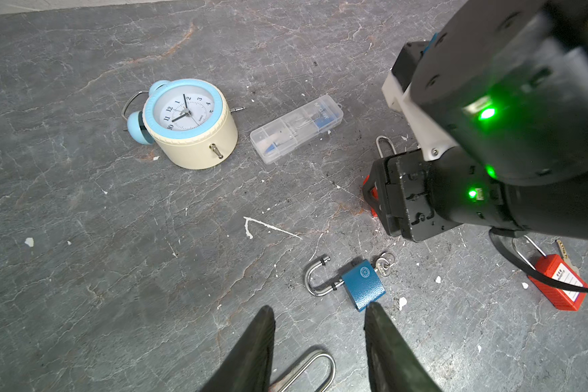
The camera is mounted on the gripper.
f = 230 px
**The alarm clock at (186, 121) — how much sideways and how much up or down to line up? Reply in plain English.**
In the plane at right angles to the fingers, the tool must move to align with the alarm clock at (186, 121) by 13.5 centimetres left and 4.2 centimetres up.

**From the jaws, how far left or right is the blue padlock at (363, 284)? Reply in plain English.**
Lining my fingers up with the blue padlock at (363, 284) takes a sideways move of 4.7 centimetres right.

**What is the projected distance from the fingertips to the key at (382, 265) along the approach direction? Reply in plain English.**
To be level with the key at (382, 265), the gripper must still advance 13.0 centimetres.

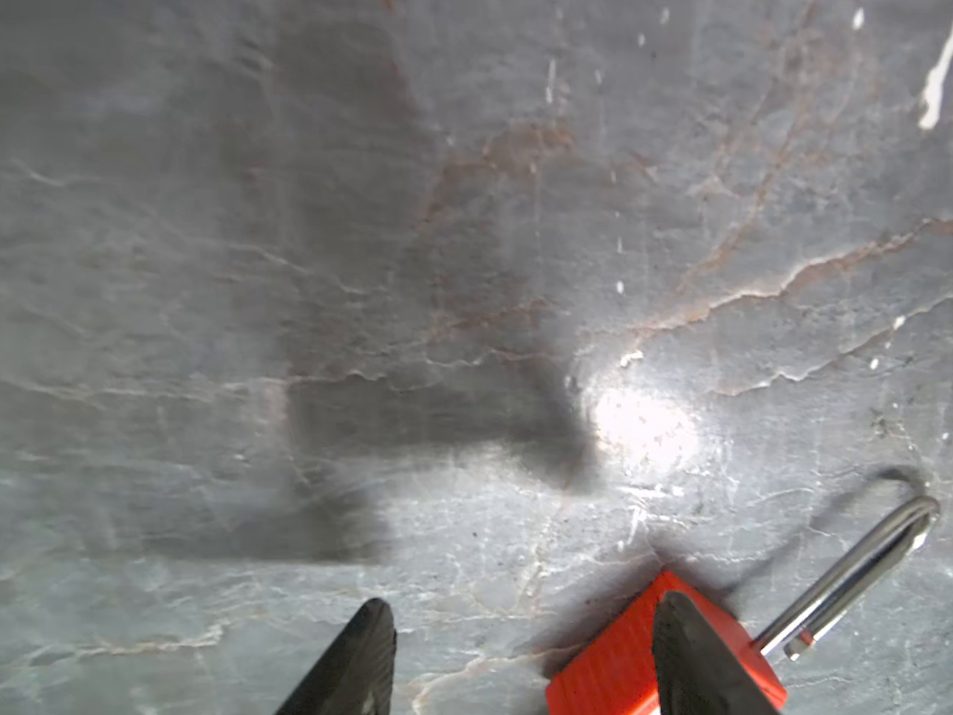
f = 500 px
**The red padlock — how much sideways and how much up or down to line up? Reply in plain English.**
In the plane at right angles to the fingers, the tool must move to align with the red padlock by 2.1 centimetres right and 3.6 centimetres down.

**What is the projected distance from the fingertips to the red padlock along the approach direction? Reply in plain English.**
To be level with the red padlock, the gripper must still advance 1.3 centimetres.

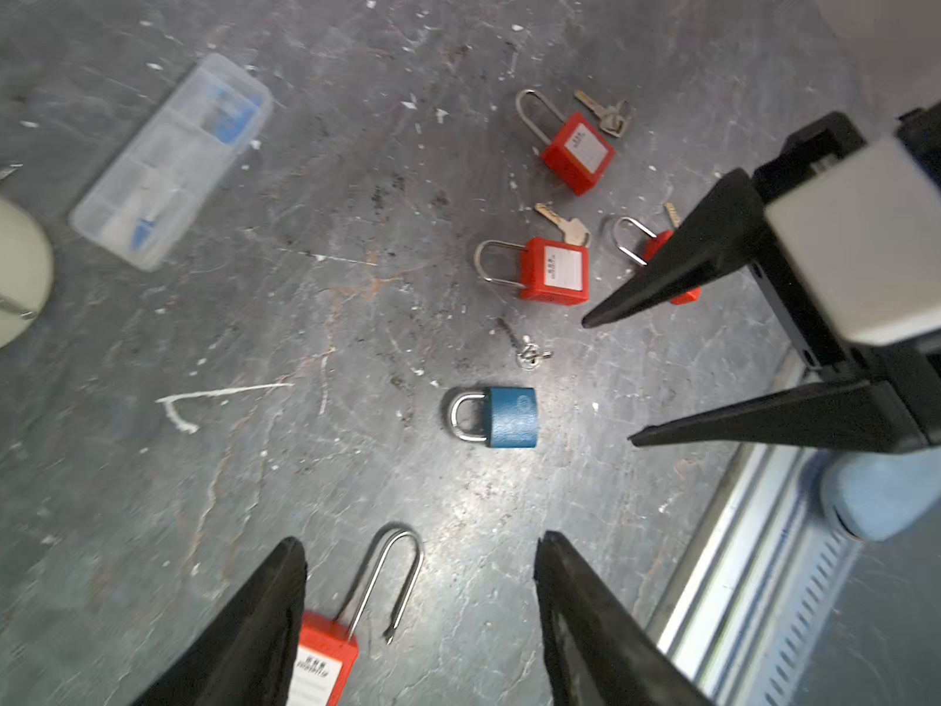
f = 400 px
**The red padlock at (327, 654) — how much sideways and how much up or down to line up? Reply in plain English.**
In the plane at right angles to the fingers, the tool must move to align with the red padlock at (327, 654) by 4.8 centimetres left and 14.3 centimetres down.

**What is the projected distance from the fingertips to the blue padlock at (512, 416) along the approach direction? Reply in plain English.**
To be level with the blue padlock at (512, 416), the gripper must still advance 14.7 centimetres.

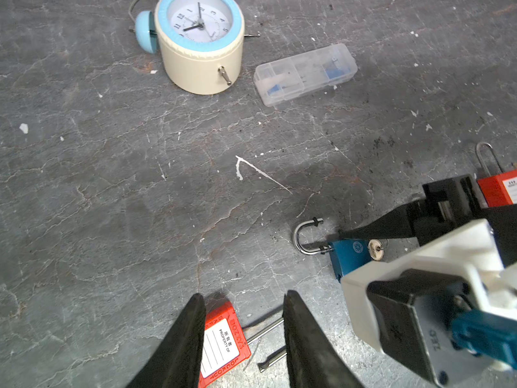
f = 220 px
**The red padlock at (223, 343) — how much sideways and how much up or down to line up? Reply in plain English.**
In the plane at right angles to the fingers, the tool must move to align with the red padlock at (223, 343) by 1.5 centimetres left and 9.3 centimetres down.

**What is the projected distance from the fingertips to the red padlock at (223, 343) along the approach direction? Reply in plain English.**
To be level with the red padlock at (223, 343), the gripper must still advance 3.9 centimetres.

